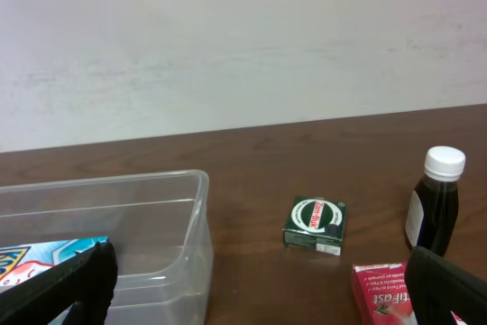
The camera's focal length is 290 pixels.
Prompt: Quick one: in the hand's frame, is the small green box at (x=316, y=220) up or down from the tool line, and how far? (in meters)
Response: It's 0.121 m down.

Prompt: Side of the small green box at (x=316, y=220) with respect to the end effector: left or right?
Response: Should be right.

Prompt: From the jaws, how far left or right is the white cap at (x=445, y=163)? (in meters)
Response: 0.156 m to the right, roughly.

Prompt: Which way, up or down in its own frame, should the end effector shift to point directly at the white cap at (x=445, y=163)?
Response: Shift down.

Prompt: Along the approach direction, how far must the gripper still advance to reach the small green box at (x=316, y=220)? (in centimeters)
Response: The small green box at (x=316, y=220): 19.4 cm.

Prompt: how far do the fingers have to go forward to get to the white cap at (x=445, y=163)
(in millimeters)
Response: Estimated 153 mm.

